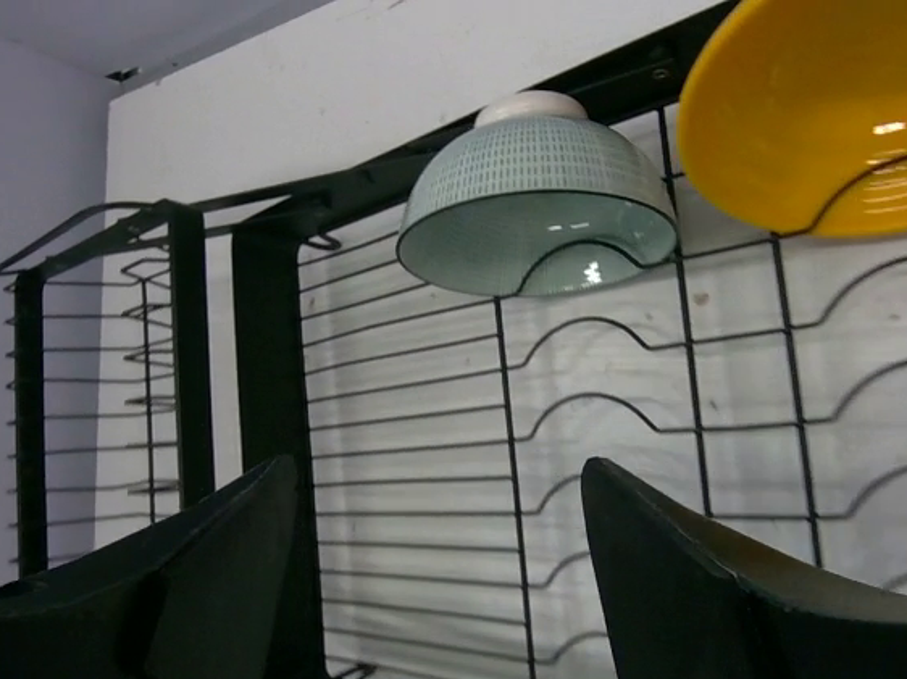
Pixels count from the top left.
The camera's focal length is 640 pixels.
From the fingertips, the distance to the rack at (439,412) comes to 21.1 centimetres.
